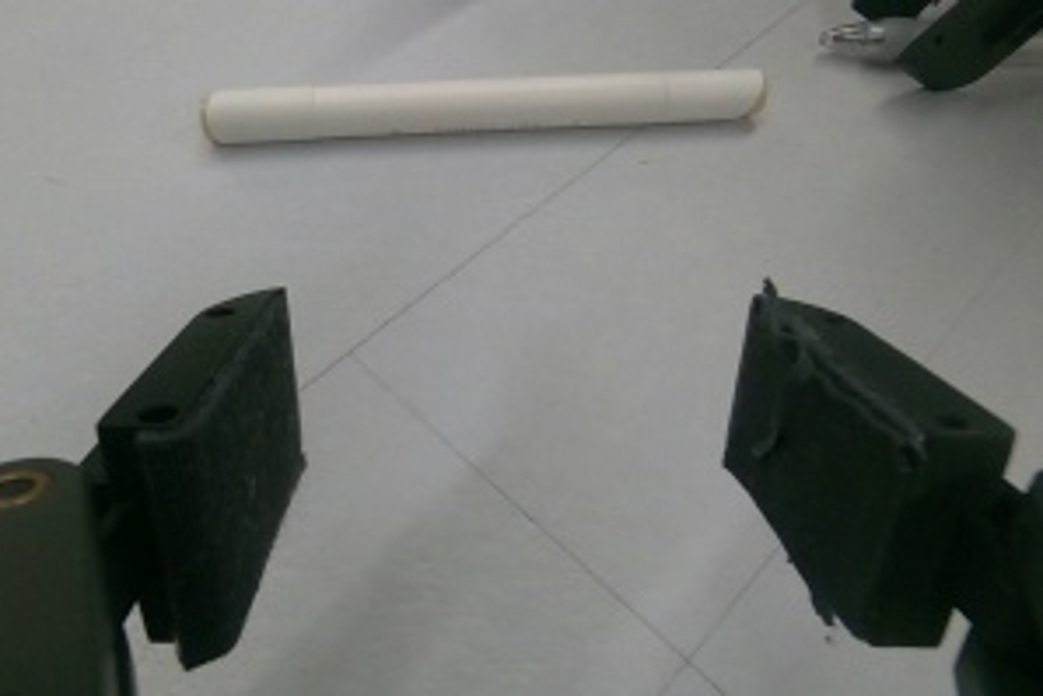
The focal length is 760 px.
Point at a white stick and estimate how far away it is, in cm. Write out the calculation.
Location: (484, 106)
Endpoints: (201, 119), (764, 93)
Size in pixels = √((764 − 201)² + (119 − 93)²) = 564 px
Physical size ≈ 14.4 cm
Depth = focal length × physical size / size in pixels = 760 × 14.4 / 564 = 19.4 cm
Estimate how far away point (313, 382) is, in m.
0.162
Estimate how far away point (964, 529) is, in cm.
7.6
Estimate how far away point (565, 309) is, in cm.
17.3
